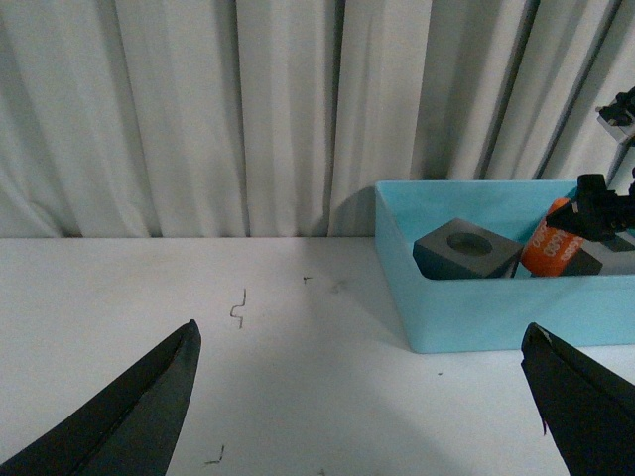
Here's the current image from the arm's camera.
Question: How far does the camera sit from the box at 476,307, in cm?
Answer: 38 centimeters

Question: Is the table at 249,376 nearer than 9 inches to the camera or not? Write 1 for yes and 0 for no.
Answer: 0

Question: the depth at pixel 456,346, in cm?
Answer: 41 centimeters

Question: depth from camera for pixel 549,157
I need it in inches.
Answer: 23 inches

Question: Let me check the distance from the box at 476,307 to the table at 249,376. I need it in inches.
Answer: 9 inches

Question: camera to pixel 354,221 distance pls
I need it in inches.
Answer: 24 inches

